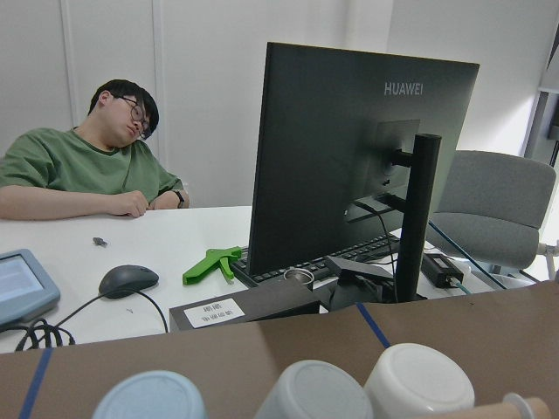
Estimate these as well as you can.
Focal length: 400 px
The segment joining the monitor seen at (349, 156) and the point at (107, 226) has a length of 27.4 inches.
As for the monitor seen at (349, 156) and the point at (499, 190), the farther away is the point at (499, 190).
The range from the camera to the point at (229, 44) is 86.3 inches.
